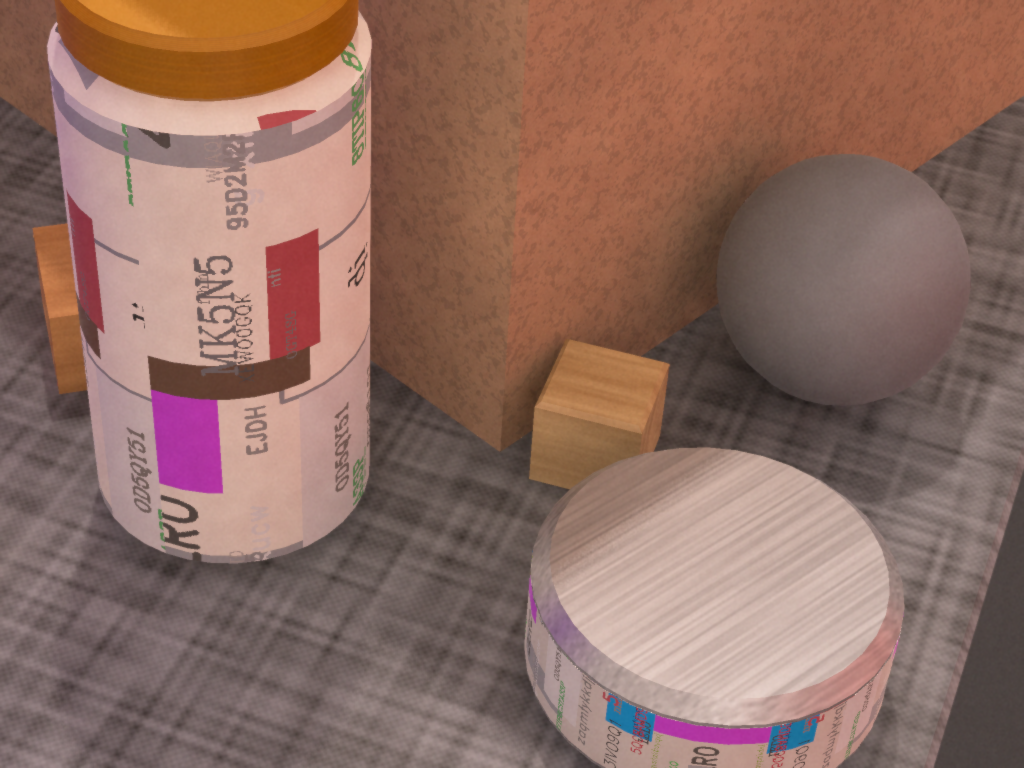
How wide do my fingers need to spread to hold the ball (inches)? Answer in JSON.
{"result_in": 2.6}

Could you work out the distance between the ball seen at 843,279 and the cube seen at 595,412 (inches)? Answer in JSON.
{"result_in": 2.8}

